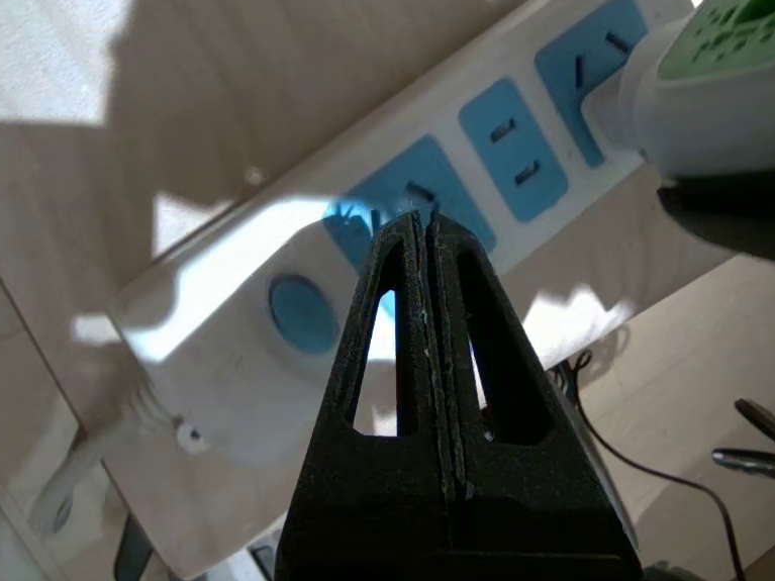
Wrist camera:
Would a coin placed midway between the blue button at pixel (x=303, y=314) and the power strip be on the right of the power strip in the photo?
No.
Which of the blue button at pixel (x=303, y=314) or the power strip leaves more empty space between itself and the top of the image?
The blue button.
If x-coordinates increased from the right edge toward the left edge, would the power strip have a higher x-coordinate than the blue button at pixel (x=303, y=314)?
No.
